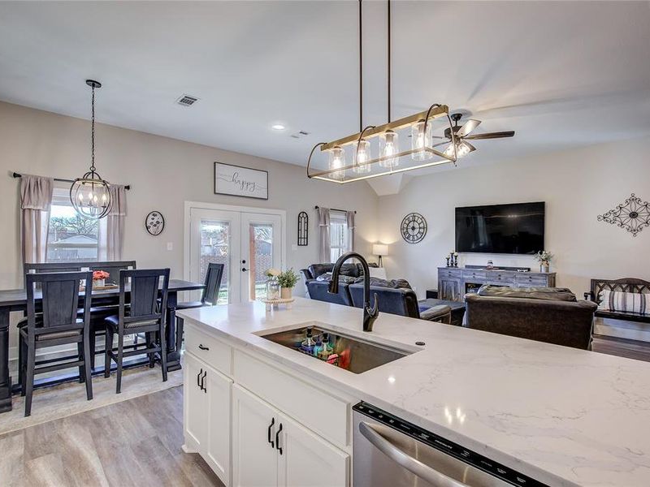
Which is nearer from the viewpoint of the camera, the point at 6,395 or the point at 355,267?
the point at 6,395

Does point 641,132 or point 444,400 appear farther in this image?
point 641,132

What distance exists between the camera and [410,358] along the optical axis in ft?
4.26

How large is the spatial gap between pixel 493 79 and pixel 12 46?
4.02 meters

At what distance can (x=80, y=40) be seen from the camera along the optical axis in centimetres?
264

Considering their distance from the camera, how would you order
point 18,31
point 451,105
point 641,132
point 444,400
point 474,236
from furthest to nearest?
point 474,236
point 641,132
point 451,105
point 18,31
point 444,400

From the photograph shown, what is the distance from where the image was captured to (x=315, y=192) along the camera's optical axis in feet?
22.7

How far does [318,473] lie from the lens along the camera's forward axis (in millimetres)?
1211

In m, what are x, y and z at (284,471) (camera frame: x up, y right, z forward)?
(-0.92, -0.16, 1.37)

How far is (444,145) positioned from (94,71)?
3858 millimetres

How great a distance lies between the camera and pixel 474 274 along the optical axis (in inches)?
237

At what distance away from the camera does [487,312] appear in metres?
2.70

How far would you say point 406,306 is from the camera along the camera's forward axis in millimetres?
3255

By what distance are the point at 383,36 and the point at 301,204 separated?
4.32 meters

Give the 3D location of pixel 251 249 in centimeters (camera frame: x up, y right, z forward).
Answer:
(-11, -127, 596)

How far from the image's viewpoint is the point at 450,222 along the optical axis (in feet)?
22.6

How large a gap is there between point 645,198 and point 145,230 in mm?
7024

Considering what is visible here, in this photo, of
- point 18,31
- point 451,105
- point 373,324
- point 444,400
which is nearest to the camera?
point 444,400

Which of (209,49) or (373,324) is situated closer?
(373,324)

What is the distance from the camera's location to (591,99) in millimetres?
3481

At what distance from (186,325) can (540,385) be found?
1985 millimetres

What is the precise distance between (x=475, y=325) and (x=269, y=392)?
6.41 ft

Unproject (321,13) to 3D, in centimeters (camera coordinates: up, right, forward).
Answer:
(155, -2, 231)
